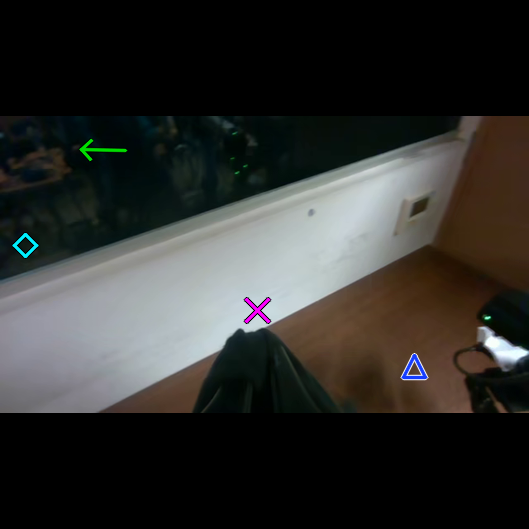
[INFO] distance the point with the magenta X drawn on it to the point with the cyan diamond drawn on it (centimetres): 50
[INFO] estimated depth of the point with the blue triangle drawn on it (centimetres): 66
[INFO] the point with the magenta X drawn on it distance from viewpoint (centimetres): 73
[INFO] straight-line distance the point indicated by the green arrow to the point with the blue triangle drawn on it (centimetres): 82
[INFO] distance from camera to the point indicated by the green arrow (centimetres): 41
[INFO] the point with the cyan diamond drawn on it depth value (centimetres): 43
